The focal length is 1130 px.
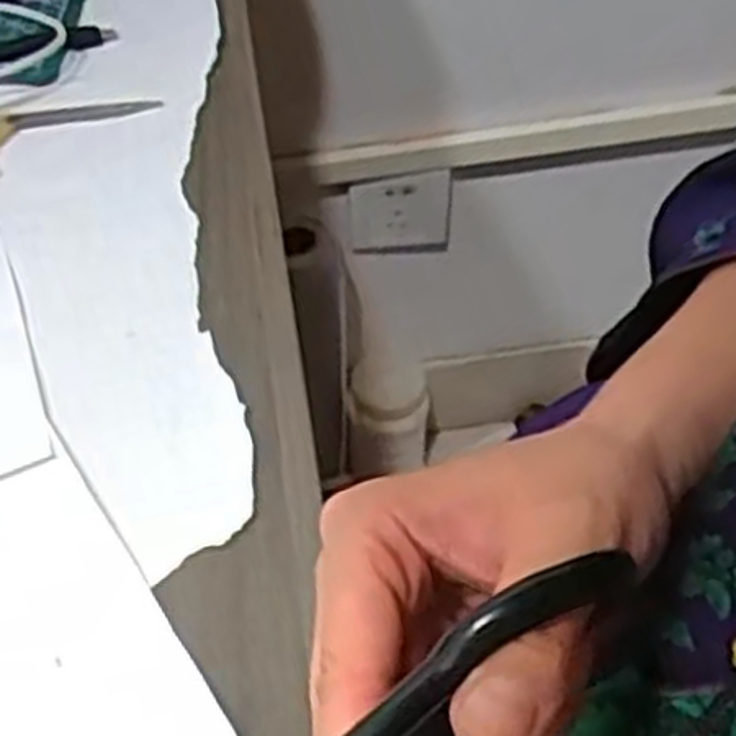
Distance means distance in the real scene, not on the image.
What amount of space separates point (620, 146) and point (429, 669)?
37.28 inches

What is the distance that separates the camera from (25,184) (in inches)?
19.40

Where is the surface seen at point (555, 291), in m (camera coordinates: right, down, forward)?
(0.200, -0.080, 1.251)

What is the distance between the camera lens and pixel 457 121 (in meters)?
1.040

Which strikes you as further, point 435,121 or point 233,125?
point 435,121

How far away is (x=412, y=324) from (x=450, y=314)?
0.140ft

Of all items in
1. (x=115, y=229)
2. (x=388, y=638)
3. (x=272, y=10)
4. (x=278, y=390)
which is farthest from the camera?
(x=272, y=10)

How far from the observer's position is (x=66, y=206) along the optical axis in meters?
0.483

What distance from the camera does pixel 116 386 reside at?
0.418 metres

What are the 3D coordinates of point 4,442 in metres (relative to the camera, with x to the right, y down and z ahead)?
(-0.130, 0.026, 0.391)

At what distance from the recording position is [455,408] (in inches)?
52.38

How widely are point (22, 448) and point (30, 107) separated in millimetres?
202

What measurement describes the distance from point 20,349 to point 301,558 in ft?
0.470

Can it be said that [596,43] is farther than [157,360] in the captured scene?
Yes

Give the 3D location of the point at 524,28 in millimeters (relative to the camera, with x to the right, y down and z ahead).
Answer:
(130, -286, 997)

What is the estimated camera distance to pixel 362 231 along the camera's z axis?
108.0cm

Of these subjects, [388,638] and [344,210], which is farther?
[344,210]

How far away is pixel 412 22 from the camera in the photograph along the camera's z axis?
37.93 inches

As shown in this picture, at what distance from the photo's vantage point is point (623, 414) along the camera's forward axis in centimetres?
31.3

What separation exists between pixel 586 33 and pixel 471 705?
34.52 inches

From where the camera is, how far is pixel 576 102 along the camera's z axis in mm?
1051

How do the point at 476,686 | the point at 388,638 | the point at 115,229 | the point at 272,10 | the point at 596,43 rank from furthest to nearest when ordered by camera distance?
the point at 596,43 → the point at 272,10 → the point at 115,229 → the point at 388,638 → the point at 476,686

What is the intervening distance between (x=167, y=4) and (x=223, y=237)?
0.184 m
